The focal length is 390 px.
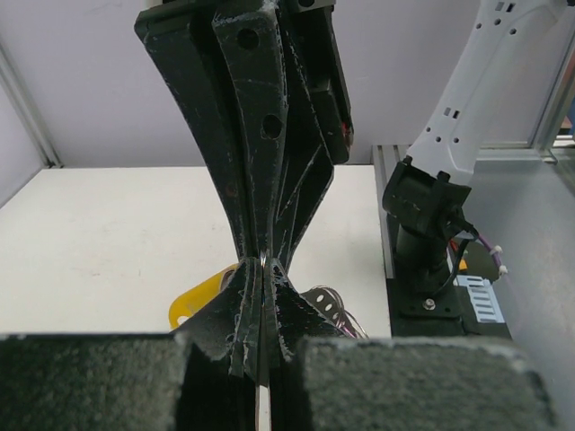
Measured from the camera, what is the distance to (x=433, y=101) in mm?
711

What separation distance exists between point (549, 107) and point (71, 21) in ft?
2.782

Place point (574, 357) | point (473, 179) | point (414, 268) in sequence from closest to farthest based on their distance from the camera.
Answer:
point (574, 357) < point (414, 268) < point (473, 179)

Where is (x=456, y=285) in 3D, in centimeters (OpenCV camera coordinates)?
(21.5, 9.0, 50.5)

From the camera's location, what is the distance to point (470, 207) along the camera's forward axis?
0.625m

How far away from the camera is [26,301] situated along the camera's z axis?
1.737 ft

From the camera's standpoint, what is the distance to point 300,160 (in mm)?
187

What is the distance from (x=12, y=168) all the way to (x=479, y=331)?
87.2 cm

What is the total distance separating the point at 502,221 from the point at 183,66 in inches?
22.82

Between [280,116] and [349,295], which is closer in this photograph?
[280,116]

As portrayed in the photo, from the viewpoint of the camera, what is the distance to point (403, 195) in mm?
459

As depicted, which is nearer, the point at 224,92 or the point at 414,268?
the point at 224,92

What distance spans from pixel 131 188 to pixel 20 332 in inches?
13.02

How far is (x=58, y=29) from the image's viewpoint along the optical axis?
2.238ft

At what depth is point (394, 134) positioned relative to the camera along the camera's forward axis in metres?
0.757

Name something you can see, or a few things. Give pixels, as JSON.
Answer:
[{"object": "yellow tag", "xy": [197, 301]}]

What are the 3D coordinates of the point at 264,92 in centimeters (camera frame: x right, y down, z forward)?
(-0.9, -4.4, 14.1)

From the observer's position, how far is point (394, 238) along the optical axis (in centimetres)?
57.2
